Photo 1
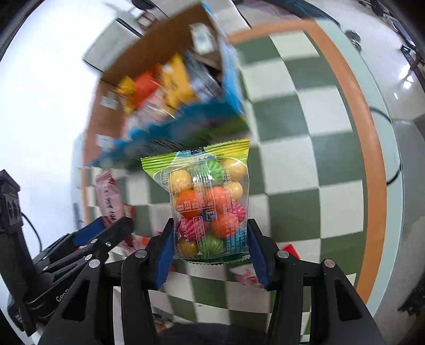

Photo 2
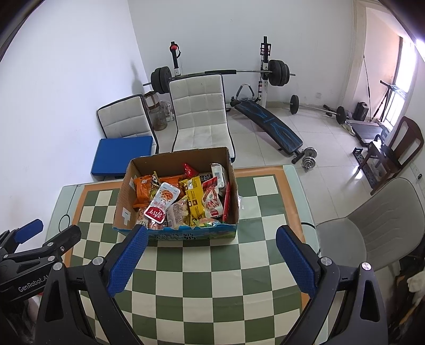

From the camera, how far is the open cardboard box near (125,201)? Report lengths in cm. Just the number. 46.6
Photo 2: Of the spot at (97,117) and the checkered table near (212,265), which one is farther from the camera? spot at (97,117)
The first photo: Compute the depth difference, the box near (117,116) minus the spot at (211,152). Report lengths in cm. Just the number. 26.3
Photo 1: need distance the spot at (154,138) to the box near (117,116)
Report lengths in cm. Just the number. 26.6
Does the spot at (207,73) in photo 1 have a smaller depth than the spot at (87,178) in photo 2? Yes.
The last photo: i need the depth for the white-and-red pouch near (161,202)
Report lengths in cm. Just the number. 49.6
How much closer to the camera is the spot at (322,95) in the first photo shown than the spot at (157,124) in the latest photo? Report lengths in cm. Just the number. 184.8
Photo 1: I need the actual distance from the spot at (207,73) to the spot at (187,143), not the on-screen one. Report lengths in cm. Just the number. 12.9
